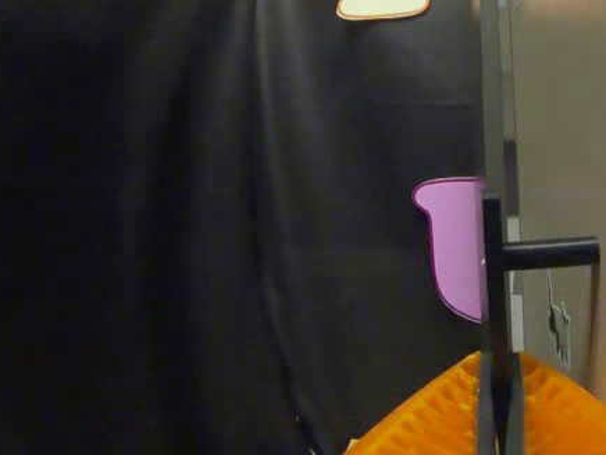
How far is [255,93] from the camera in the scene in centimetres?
77.5

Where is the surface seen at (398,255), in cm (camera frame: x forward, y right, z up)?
(73.5, 15.8, -5.3)

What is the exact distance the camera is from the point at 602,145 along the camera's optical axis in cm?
10.3

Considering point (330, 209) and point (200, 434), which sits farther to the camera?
point (330, 209)

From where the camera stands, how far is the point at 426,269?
2.377 feet

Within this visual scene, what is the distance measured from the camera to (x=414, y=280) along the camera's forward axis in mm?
734

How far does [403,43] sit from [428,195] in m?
0.29

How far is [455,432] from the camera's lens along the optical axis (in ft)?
0.32

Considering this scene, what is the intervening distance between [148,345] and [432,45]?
665 millimetres

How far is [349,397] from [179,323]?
39.7 cm

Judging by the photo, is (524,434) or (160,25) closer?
(524,434)

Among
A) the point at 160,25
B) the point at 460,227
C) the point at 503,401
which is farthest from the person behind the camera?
the point at 460,227

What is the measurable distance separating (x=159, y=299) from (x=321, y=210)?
0.34 meters

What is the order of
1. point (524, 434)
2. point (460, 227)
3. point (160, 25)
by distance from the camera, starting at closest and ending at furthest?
point (524, 434), point (160, 25), point (460, 227)

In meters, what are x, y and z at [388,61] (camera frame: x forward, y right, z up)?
(0.686, 0.129, 0.311)

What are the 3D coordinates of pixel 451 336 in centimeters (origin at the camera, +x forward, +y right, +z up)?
(73.4, 24.4, -22.2)

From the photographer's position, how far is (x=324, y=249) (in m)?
0.77

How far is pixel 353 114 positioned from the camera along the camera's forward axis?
72.0 centimetres

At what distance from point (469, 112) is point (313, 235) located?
0.35 m

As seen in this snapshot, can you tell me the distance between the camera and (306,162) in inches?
29.90

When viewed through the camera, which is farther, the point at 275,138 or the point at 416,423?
the point at 275,138

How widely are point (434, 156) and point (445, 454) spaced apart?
2.147 ft

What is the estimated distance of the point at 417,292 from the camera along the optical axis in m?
0.74
